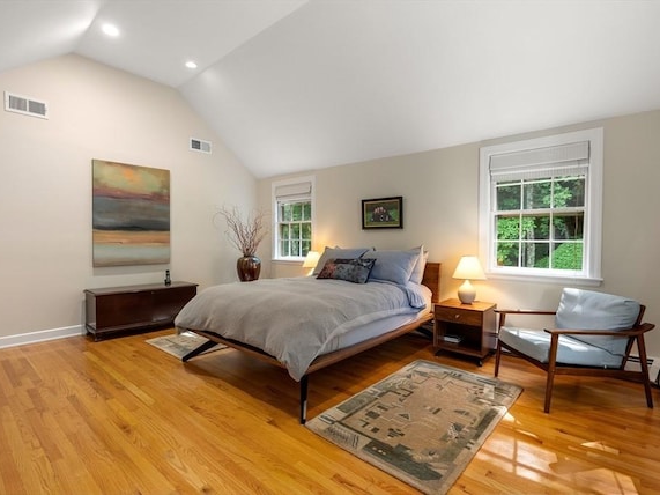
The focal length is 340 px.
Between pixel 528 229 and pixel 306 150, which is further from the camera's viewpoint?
pixel 306 150

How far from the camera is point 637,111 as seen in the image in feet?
9.48

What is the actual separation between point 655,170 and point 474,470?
2.91 m

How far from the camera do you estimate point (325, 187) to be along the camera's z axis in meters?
5.33

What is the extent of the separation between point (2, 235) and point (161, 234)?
1.64 m

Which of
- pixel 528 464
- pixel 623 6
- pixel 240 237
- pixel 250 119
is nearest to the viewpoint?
pixel 528 464

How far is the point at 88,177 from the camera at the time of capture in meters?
4.33

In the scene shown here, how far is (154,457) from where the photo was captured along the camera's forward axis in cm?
189

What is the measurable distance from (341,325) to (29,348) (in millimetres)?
3570

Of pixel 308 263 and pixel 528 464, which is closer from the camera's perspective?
pixel 528 464

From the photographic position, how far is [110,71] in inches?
176

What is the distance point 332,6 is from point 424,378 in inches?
132

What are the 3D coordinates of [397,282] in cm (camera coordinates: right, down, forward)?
(72, 38, 363)

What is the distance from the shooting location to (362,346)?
112 inches

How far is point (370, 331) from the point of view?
2912 millimetres

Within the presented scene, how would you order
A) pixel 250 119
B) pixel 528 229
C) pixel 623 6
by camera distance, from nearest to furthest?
pixel 623 6 → pixel 528 229 → pixel 250 119

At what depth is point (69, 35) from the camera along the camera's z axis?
11.7 ft

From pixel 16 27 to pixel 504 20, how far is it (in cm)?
396

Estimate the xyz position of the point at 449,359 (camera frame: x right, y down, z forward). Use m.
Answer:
(1.20, 1.12, 3.39)

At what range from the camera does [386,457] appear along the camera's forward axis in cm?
187

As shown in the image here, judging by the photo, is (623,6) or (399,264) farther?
(399,264)

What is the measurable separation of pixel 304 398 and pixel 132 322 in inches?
119

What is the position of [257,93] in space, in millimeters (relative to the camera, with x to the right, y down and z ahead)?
(-941, -2003, 4429)
